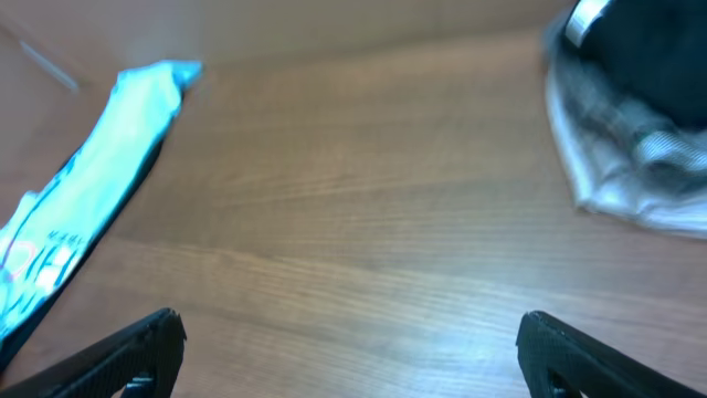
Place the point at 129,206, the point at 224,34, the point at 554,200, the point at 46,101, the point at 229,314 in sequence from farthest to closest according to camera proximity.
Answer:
the point at 46,101, the point at 224,34, the point at 129,206, the point at 229,314, the point at 554,200

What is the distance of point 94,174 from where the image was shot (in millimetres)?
629

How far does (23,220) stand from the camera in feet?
1.955

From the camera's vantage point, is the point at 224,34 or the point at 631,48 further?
the point at 224,34

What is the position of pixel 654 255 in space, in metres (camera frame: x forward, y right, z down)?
(0.319, 0.274, 0.053)

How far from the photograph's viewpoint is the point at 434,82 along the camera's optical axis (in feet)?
1.692

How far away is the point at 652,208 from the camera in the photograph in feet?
1.049

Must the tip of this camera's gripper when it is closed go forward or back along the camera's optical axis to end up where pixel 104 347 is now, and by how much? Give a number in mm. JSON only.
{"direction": "back", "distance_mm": 26}

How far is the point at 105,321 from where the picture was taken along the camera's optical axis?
1.565 feet

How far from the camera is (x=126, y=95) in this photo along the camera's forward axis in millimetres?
722

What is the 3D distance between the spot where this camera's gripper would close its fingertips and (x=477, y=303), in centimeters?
28.8

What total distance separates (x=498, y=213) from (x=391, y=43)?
34.9 centimetres

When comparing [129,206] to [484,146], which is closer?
[484,146]

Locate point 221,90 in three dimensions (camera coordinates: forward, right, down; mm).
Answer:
(679, -245, -204)

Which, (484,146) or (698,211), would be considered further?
(484,146)

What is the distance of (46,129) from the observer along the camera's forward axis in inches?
32.42

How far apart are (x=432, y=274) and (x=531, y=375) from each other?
0.290m

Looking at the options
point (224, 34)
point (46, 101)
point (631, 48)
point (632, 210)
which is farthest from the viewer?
point (46, 101)

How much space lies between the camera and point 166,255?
504 mm

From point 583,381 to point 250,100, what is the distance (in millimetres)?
642

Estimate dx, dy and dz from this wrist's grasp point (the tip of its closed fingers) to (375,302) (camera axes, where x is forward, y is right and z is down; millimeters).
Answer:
(283, 26, 76)

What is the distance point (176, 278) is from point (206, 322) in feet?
0.287

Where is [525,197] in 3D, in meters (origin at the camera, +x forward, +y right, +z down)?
(0.386, 0.189, 0.000)

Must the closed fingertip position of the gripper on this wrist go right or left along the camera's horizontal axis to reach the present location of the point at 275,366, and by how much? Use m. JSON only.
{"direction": "left", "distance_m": 0.078}

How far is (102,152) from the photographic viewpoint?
662mm

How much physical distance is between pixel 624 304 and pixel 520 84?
0.288 metres

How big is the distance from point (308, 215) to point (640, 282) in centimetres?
34.8
